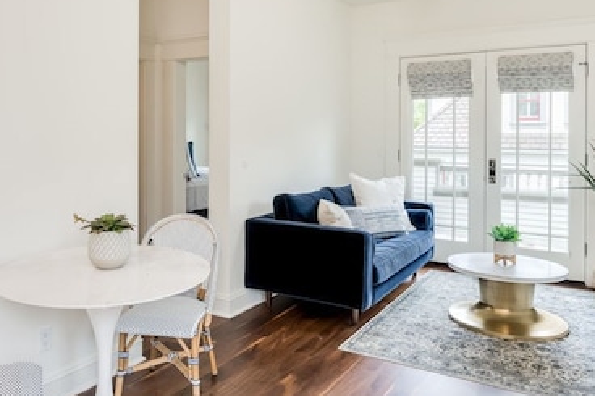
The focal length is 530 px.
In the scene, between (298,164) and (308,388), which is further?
(298,164)

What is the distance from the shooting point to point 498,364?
335cm

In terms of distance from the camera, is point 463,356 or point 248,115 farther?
point 248,115

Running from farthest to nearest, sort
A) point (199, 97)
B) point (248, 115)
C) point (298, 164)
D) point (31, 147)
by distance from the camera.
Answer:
1. point (199, 97)
2. point (298, 164)
3. point (248, 115)
4. point (31, 147)

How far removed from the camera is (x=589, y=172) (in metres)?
5.11

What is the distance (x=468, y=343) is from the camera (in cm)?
365

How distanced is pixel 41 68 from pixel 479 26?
4.33 meters

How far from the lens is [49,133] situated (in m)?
2.48

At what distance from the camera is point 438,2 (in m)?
5.46

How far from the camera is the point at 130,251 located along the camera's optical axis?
92.4 inches

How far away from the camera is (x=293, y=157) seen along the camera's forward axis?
479cm

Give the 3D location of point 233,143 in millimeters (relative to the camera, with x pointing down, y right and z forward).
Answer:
(-413, -483, 3900)

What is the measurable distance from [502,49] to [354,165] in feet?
6.14

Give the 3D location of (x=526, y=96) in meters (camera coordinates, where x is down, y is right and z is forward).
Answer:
(-0.98, 2.14, 5.24)

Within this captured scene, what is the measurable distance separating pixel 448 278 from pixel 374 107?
193 centimetres

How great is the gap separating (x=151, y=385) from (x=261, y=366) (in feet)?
2.14

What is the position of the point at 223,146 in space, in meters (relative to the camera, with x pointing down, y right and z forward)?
(-0.39, -0.55, 3.87)

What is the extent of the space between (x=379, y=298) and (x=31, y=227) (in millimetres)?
2434

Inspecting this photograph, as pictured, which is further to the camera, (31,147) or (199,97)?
(199,97)

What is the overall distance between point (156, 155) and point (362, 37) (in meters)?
2.61

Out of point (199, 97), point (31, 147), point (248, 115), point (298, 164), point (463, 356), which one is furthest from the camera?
point (199, 97)

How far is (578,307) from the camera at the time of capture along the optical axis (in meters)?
4.47

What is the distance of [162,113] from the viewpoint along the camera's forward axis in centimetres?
511
